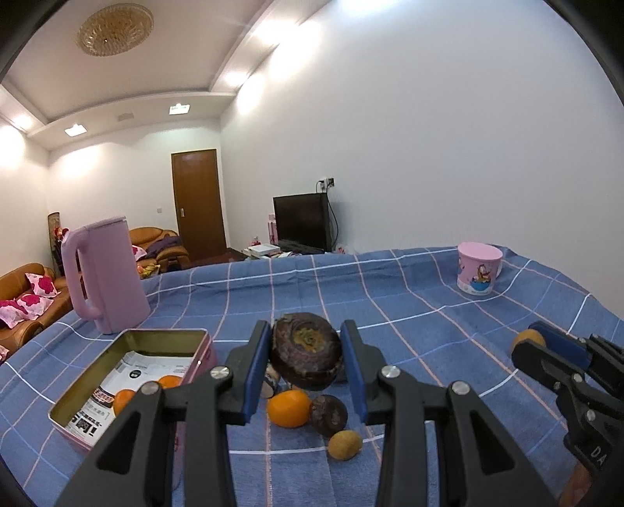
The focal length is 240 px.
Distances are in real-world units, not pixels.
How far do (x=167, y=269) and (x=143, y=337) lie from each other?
3.038 m

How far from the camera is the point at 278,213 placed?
7.354 feet

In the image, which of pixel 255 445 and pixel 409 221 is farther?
pixel 409 221

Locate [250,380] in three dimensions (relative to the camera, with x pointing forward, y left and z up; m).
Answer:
(0.076, 0.019, -0.040)

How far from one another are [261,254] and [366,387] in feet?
7.152

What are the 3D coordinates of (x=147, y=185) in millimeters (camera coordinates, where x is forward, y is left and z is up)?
(3335, 2768, 1421)

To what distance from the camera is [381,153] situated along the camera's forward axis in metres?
1.288

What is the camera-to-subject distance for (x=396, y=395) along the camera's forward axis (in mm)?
65

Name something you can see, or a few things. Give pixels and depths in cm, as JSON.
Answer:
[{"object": "blue checked cloth", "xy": [410, 312], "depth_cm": 35.8}, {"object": "dark purple-brown fruit", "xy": [306, 351], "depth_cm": 10.4}]

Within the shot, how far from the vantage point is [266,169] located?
2598 millimetres

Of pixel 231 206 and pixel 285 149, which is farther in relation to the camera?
pixel 231 206

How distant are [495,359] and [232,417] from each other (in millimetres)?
298

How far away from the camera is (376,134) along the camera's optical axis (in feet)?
4.182

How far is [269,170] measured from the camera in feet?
8.334

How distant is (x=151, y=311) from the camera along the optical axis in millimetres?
433

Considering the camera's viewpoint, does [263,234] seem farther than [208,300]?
Yes

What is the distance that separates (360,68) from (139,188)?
12.715ft

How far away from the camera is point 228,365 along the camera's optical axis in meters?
0.084
